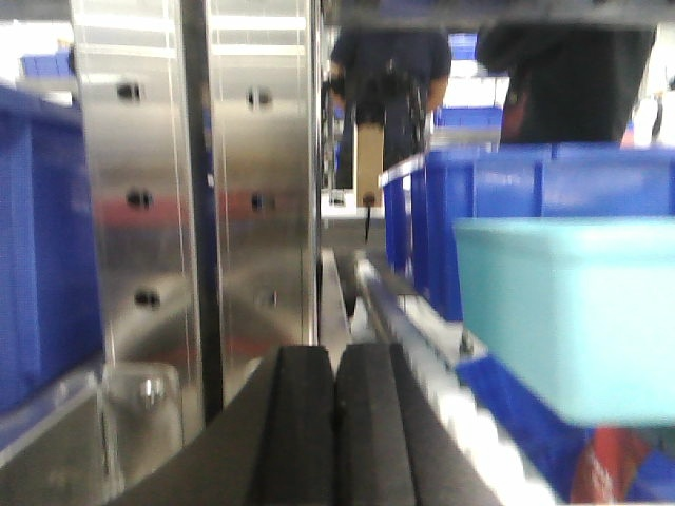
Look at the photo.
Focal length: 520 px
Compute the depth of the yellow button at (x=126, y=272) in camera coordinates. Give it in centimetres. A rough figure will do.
no yellow button in this image
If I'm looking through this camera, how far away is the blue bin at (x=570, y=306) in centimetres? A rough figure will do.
28
